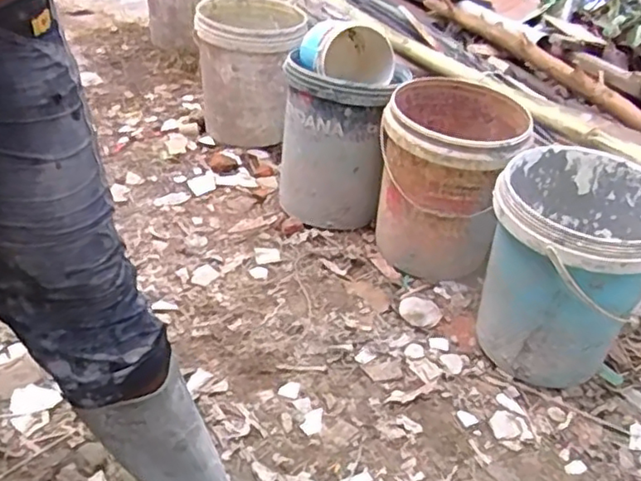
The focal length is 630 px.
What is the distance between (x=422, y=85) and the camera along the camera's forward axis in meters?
1.504

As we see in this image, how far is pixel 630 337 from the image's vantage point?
1.310 meters

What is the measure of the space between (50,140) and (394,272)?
3.173 feet

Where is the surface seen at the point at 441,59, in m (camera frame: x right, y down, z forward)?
(0.441, -0.660, 2.288)

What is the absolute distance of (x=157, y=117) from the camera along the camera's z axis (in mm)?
2025

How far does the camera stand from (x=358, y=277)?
144.4 cm

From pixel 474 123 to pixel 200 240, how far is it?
0.705 m

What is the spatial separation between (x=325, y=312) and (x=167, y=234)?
1.481 feet

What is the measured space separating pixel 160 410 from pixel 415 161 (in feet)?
2.514

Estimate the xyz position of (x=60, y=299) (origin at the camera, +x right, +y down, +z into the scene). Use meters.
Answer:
(-0.250, 0.057, 0.628)

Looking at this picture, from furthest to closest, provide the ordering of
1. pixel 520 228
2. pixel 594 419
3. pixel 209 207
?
1. pixel 209 207
2. pixel 594 419
3. pixel 520 228

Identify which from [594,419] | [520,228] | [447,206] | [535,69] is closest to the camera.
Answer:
[520,228]

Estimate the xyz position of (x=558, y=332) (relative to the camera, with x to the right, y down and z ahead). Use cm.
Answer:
(42.2, 16.4, 110.2)

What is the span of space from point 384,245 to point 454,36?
1.386m

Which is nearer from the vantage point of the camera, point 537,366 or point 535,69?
point 537,366

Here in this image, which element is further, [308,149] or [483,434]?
[308,149]

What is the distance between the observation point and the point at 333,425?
3.621ft

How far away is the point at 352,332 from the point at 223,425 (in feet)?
1.082

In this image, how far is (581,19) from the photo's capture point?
2.604 meters

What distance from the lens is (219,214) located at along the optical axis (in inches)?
63.41

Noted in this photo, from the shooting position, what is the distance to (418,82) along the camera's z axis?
4.937 feet

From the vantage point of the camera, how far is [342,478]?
1008 mm
